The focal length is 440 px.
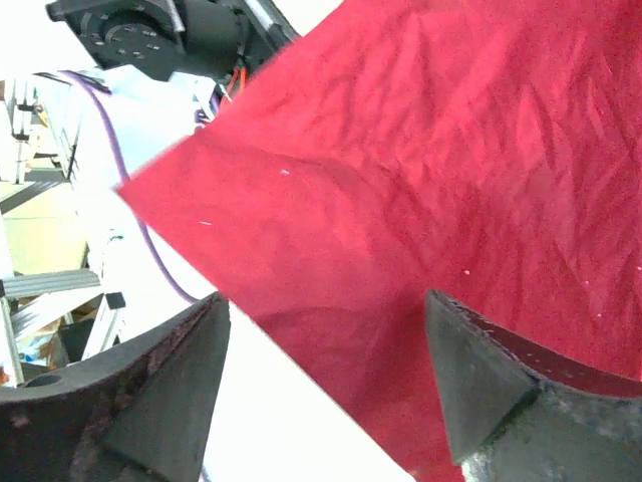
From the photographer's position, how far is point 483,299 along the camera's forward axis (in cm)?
18.0

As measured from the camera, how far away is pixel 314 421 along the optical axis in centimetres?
37.4

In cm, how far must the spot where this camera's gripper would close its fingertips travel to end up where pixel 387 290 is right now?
2.2

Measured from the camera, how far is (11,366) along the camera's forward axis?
186.3 cm

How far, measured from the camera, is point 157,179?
14.0cm

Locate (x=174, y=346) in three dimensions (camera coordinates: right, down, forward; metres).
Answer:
(-0.033, 0.024, 0.096)

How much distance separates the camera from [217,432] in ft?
1.658

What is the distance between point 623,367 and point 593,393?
171 mm

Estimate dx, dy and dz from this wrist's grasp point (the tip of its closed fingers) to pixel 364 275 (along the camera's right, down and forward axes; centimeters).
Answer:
(1.3, -0.8, 0.2)

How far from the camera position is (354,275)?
151mm

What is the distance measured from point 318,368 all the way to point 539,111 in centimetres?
15.2

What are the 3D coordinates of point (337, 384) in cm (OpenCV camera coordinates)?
(0.6, 4.8, 14.6)

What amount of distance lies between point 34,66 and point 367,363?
0.335 meters

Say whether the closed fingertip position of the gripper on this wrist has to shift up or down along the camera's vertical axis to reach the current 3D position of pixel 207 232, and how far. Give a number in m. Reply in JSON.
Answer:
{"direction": "up", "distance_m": 0.023}

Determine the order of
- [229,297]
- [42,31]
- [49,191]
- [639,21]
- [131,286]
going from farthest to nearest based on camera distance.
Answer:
[49,191]
[131,286]
[42,31]
[639,21]
[229,297]

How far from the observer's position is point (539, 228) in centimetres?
20.0

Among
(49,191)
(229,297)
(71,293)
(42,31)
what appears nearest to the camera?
(229,297)

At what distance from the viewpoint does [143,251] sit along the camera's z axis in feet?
2.032

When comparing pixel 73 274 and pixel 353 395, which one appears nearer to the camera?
pixel 353 395

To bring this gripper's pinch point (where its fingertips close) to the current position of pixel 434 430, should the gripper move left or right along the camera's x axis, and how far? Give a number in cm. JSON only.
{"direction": "right", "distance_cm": 3.9}

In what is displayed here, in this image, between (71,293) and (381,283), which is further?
(71,293)

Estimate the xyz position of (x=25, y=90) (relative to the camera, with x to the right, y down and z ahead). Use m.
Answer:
(-0.712, -0.361, 1.051)

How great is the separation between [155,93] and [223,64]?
8.24 inches

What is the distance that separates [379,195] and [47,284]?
2.300 m

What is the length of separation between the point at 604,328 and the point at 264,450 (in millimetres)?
351

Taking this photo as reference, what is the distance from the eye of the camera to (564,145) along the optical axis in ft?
0.650
